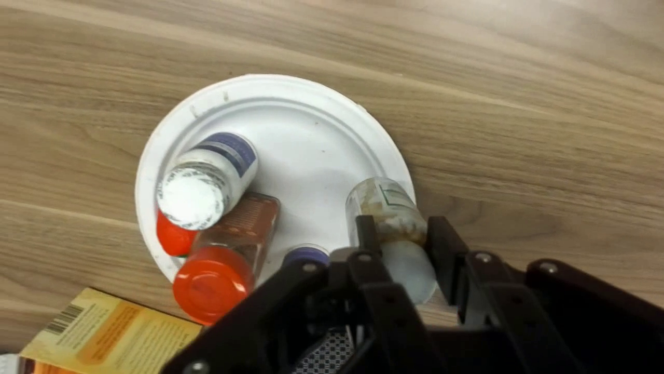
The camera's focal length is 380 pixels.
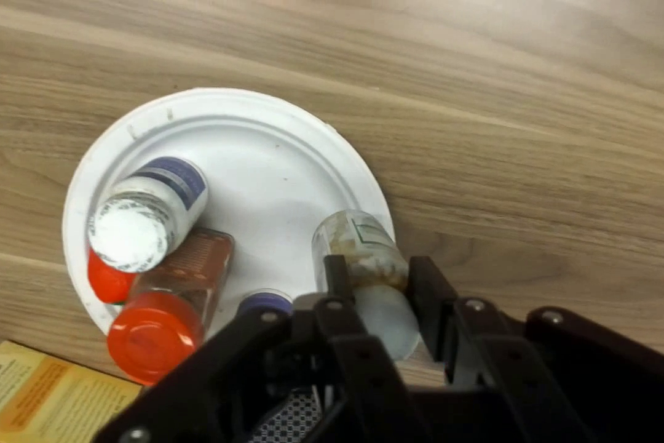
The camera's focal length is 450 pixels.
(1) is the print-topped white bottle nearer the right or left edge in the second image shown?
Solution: left
